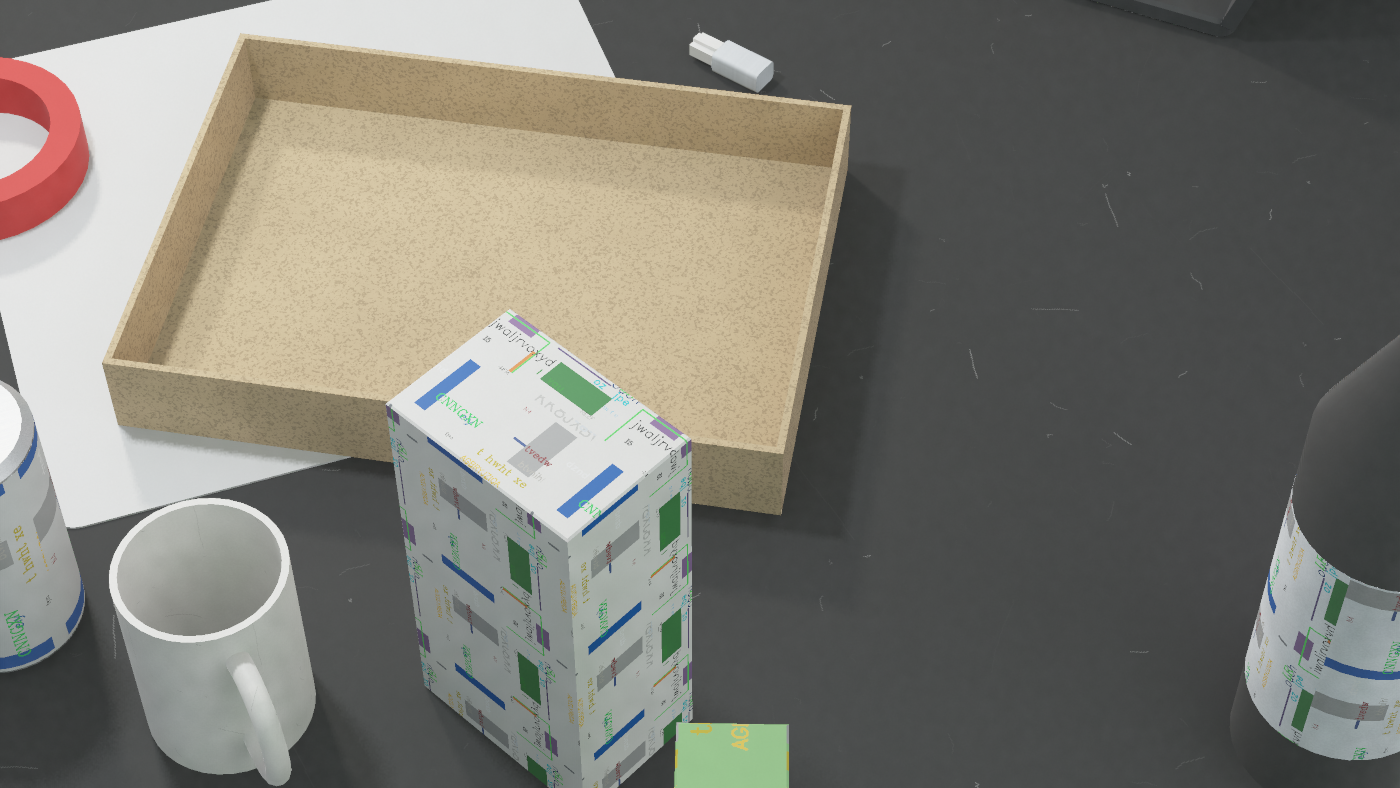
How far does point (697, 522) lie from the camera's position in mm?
1158

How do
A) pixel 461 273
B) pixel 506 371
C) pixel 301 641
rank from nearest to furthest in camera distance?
pixel 506 371 → pixel 301 641 → pixel 461 273

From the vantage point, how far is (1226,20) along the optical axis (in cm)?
134.7

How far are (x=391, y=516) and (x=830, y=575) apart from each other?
7.59 inches

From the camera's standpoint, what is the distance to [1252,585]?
113.6 cm

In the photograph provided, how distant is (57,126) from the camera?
128.1 centimetres

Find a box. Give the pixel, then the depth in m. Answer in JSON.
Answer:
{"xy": [547, 554], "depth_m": 0.941}

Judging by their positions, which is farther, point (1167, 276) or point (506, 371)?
point (1167, 276)

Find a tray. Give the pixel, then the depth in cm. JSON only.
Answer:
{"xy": [469, 219], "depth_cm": 127.0}

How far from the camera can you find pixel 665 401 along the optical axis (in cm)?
119.7

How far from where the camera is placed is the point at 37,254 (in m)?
1.260

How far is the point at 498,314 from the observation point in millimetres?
1231

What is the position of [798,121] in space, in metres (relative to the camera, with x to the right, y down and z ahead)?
(0.047, -0.130, 1.273)

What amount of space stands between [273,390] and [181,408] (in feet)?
0.162

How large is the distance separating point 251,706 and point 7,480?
13.0 cm

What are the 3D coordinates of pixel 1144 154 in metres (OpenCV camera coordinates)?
(0.218, -0.117, 1.305)

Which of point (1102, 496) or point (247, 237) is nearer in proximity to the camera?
point (1102, 496)

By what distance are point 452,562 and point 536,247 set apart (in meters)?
0.286

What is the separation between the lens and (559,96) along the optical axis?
128.8cm
